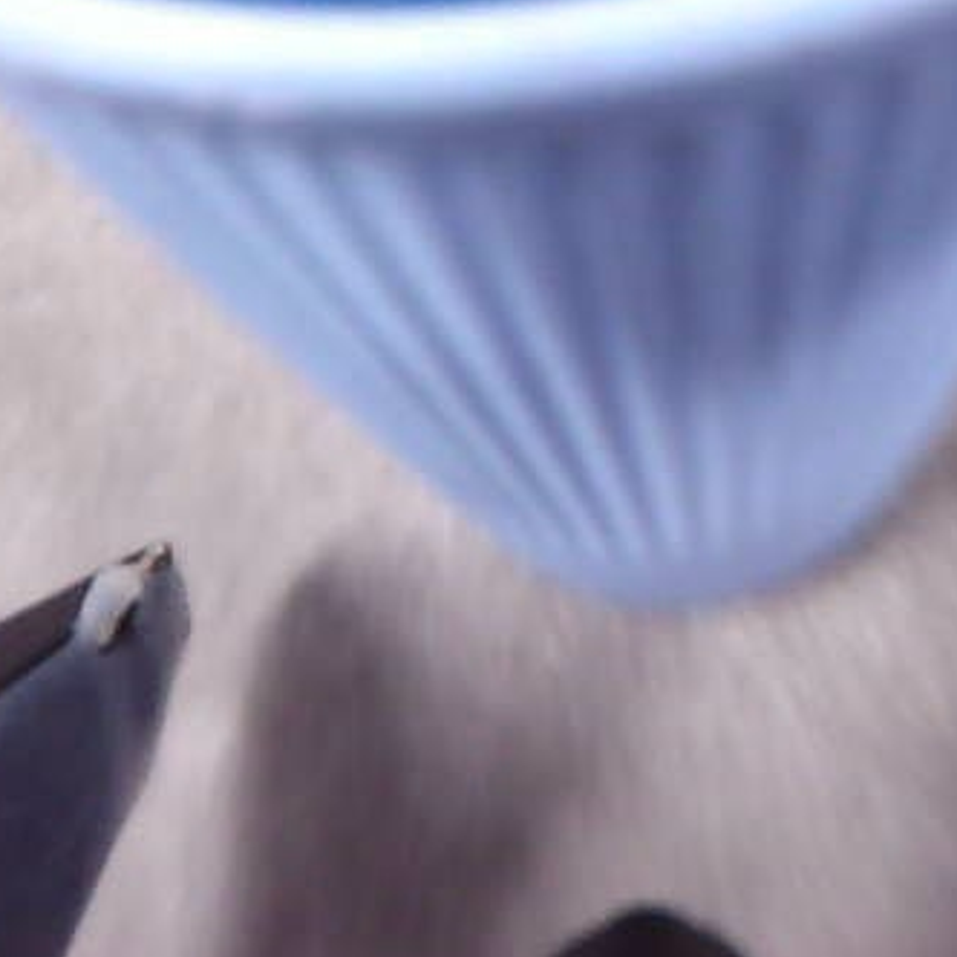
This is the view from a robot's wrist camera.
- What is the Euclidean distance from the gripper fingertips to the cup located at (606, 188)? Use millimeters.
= 92
